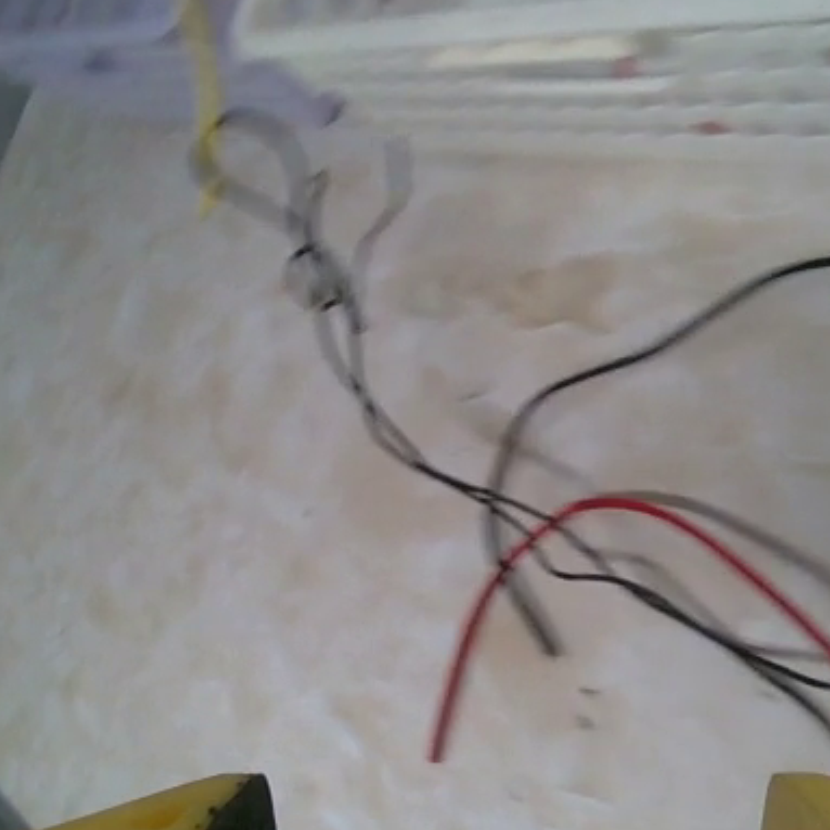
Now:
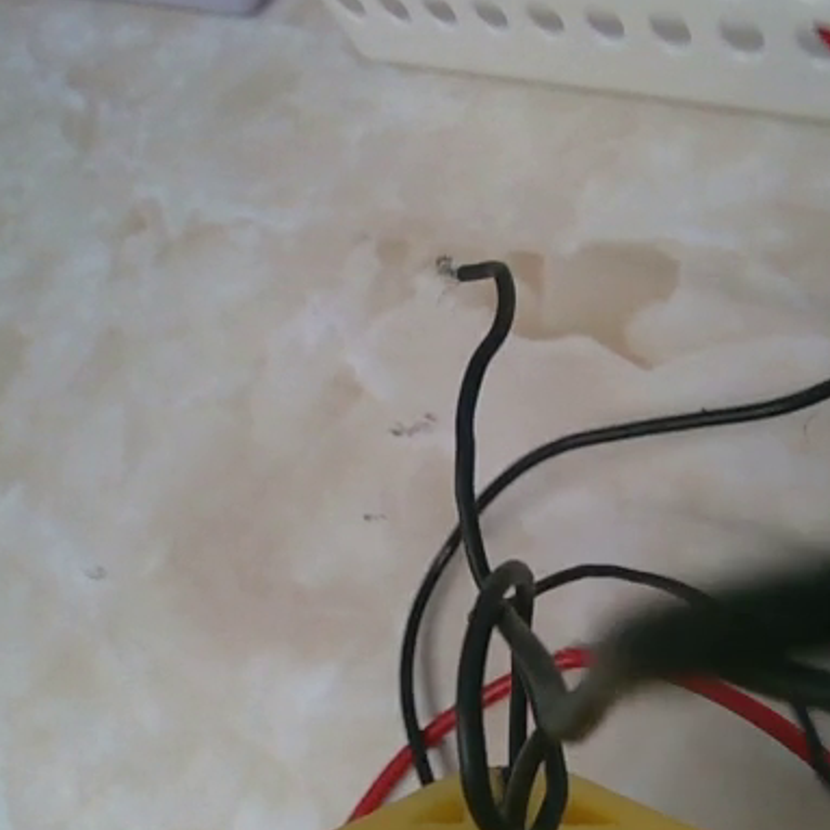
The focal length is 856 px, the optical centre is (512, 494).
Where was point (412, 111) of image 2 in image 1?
[446, 183]
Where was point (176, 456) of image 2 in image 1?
[339, 434]
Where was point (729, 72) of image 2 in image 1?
[626, 143]
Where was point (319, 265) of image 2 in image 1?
[404, 298]
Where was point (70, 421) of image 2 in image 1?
[268, 424]
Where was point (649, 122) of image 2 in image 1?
[591, 172]
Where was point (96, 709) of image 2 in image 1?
[321, 590]
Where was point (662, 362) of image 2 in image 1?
[611, 330]
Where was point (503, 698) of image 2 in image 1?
[544, 537]
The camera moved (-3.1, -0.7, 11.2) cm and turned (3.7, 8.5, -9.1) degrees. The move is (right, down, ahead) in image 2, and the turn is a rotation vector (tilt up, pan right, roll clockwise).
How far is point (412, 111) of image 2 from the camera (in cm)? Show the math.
Same point in image 1: (446, 183)
Lens distortion: small
Without the rotation = (446, 183) rotated by (-3.7, -8.5, 9.1) degrees = (365, 223)
Parallax in y = 223 - 111 = 112 px
Pixels from centre = 223 - 494 = -271 px
Depth = (focal length * move down - pixels from centre * move ahead) / parallax = (856 * (-0.7) - (-271) * 11.2) / 112 = (-599.2 - (-3035.2)) / 112 = 2436 / 112 = 21.8 cm
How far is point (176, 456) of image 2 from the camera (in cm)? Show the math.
Same point in image 1: (339, 434)
Lens distortion: small
Without the rotation = (339, 434) rotated by (-3.7, -8.5, 9.1) degrees = (211, 450)
Parallax in x = 211 - 176 = 35 px
Pixels from centre = 211 - 512 = -301 px
Depth = (focal length * move right - pixels from centre * move ahead) / parallax = (856 * (-3.1) - (-301) * 11.2) / 35 = (-2653.6 - (-3371.2)) / 35 = 717.6 / 35 = 20.5 cm
